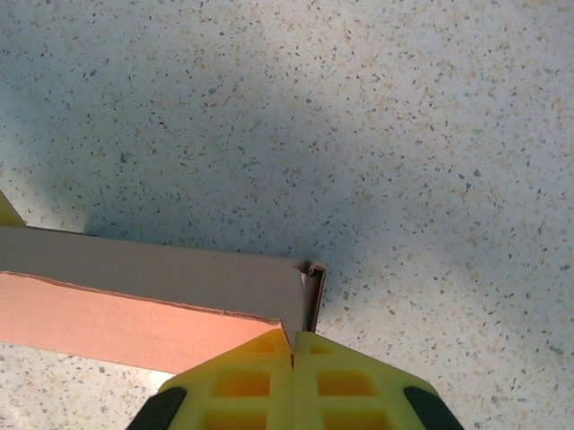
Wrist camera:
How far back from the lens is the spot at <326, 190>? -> about 21.5 cm
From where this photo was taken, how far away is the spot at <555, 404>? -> about 19.4 cm
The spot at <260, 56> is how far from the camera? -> about 22.5 cm
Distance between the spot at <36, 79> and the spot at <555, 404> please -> about 38.3 cm
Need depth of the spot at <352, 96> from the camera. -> about 21.7 cm
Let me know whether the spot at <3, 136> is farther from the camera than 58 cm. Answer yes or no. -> no
